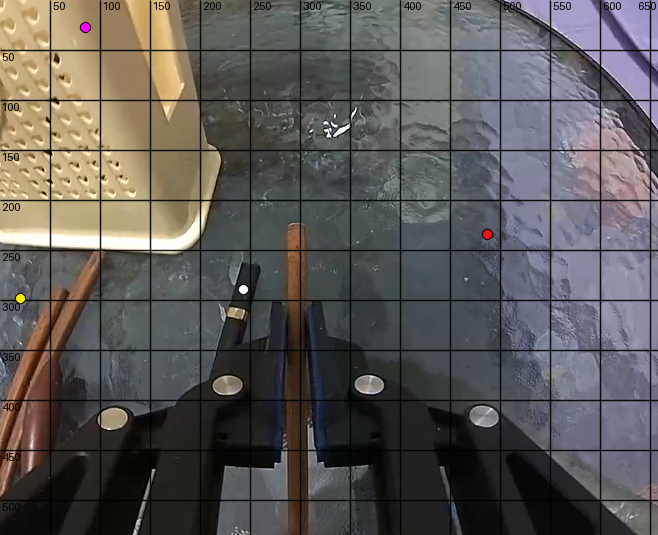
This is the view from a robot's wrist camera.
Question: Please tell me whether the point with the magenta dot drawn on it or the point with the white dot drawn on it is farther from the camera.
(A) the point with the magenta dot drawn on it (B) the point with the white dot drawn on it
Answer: (B)

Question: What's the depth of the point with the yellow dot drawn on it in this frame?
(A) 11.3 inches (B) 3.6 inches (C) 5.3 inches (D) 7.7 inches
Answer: (C)

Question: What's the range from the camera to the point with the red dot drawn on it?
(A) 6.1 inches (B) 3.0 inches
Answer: (A)

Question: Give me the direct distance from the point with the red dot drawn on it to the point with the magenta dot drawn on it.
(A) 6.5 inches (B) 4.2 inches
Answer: (A)

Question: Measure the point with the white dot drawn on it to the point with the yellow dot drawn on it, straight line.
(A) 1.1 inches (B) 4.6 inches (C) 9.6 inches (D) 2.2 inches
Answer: (B)

